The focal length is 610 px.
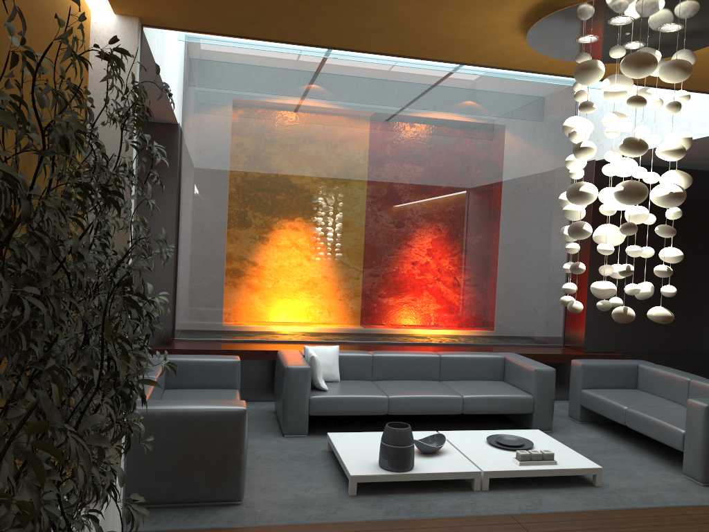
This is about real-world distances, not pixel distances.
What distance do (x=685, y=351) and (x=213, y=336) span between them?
19.8 ft

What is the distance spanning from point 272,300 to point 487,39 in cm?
452

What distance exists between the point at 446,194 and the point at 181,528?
17.1 ft

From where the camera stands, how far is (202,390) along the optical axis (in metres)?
5.66

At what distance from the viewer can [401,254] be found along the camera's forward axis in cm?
764

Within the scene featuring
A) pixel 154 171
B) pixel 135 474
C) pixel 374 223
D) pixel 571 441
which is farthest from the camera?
pixel 374 223

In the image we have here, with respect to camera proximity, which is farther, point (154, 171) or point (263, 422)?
point (263, 422)

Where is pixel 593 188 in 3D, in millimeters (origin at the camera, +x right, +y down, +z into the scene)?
(1162, -378, 2982)

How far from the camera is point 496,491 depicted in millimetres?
4598

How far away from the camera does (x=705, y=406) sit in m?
4.91

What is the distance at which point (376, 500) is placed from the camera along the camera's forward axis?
4.33 m

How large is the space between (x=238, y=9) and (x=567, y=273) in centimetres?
613

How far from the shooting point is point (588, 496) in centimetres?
459

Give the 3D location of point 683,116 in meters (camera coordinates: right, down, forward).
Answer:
(3.32, -1.50, 6.19)

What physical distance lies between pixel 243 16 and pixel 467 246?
16.5ft

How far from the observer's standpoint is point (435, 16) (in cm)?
322

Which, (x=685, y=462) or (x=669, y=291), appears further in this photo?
(x=685, y=462)

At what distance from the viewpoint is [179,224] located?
7.06m

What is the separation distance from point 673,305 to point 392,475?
17.4ft

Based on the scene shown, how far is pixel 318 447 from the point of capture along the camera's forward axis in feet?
17.7

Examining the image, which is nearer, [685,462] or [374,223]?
[685,462]

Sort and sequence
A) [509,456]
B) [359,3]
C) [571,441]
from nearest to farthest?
[359,3], [509,456], [571,441]

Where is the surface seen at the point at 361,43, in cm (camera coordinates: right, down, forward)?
(4, -134, 370)
